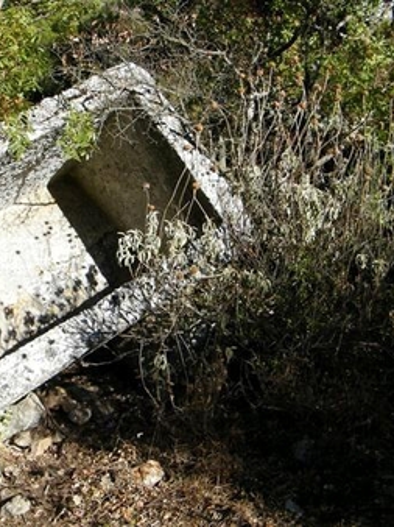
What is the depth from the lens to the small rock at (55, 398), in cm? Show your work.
Edge pixels: (41, 398), (69, 398)
Physical span parallel to the image plane ≈ 12.9 cm
Apparent span = 69 − 41 = 28 px
Focal length ≈ 930 px
Depth = focal length × physical span ÷ apparent span = 930 × 12.9 ÷ 28 = 428.5 cm
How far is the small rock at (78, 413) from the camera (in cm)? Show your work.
Edge pixels: (60, 404), (90, 419)
Physical span parallel to the image plane ≈ 14.8 cm
Apparent span = √((90 − 60)² + (419 − 404)²) = 34 px
Depth = focal length × physical span ÷ apparent span = 930 × 14.8 ÷ 34 = 404.8 cm
